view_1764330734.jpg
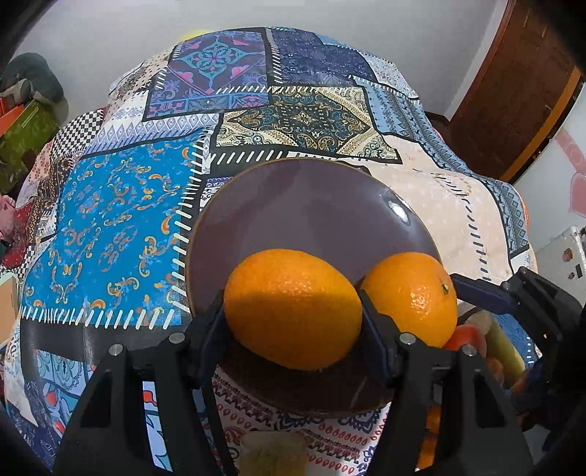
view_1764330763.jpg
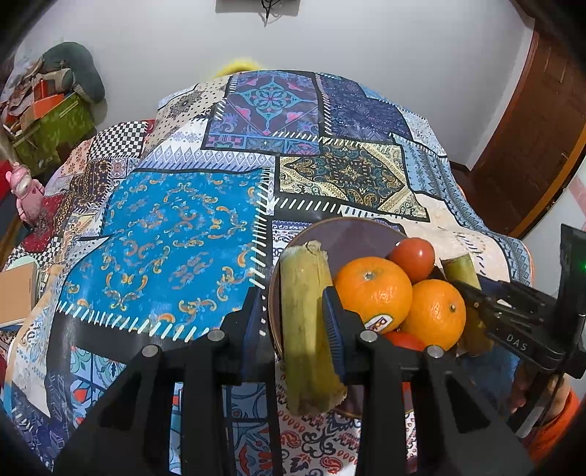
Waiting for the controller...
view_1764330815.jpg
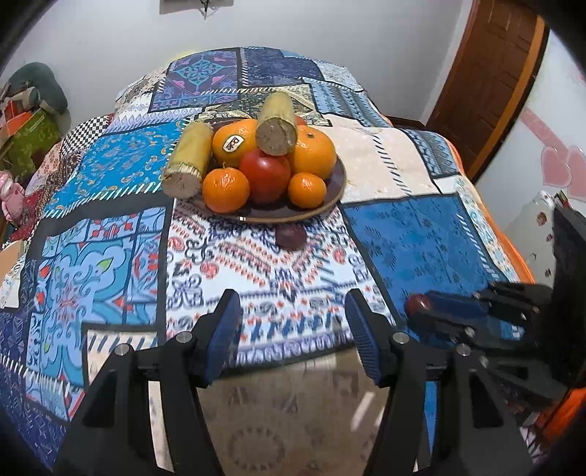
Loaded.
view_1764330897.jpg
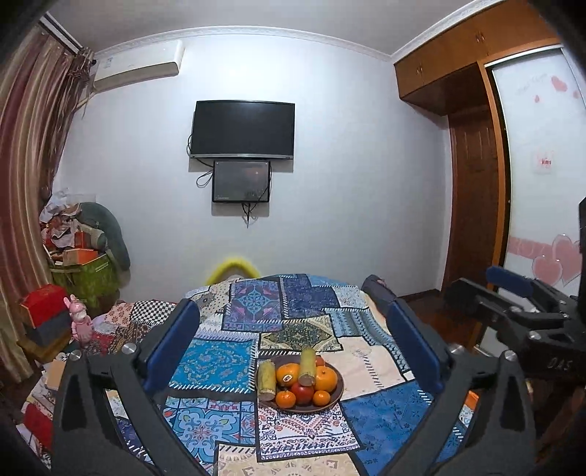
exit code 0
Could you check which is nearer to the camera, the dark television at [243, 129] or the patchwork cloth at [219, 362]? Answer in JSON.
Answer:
{"answer": "patchwork cloth"}
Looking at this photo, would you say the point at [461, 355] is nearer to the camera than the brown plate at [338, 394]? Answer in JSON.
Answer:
{"answer": true}
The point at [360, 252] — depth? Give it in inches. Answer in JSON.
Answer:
{"answer_in": 72.7}
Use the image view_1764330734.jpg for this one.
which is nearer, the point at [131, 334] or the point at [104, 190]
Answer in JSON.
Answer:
{"answer": "point at [131, 334]"}
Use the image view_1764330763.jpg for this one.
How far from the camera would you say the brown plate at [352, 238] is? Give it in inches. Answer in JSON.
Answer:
{"answer_in": 8.7}
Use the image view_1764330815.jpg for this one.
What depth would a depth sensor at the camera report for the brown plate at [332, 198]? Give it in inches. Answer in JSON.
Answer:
{"answer_in": 8.4}
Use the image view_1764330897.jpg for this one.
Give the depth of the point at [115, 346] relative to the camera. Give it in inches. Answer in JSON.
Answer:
{"answer_in": 24.0}
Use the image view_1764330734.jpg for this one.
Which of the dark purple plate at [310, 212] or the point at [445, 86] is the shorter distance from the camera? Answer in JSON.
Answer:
{"answer": "dark purple plate at [310, 212]"}
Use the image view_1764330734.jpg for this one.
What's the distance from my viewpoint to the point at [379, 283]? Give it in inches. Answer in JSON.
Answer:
{"answer_in": 4.4}
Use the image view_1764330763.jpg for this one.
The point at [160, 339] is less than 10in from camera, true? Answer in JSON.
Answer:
{"answer": true}
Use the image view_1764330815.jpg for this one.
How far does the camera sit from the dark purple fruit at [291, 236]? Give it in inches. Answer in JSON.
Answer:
{"answer_in": 7.0}
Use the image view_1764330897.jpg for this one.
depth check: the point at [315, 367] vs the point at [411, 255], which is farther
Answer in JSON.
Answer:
{"answer": "point at [411, 255]"}
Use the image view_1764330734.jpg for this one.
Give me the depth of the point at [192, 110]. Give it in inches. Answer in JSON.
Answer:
{"answer_in": 10.6}
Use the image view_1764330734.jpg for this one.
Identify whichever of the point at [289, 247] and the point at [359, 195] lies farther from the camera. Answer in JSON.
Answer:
{"answer": "point at [359, 195]"}
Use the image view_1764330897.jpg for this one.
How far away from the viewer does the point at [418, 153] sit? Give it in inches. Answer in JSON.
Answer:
{"answer_in": 72.4}
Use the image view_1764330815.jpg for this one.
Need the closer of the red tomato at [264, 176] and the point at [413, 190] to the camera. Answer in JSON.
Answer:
{"answer": "red tomato at [264, 176]"}
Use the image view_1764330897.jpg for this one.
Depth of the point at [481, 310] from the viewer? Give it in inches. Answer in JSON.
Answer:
{"answer_in": 3.4}
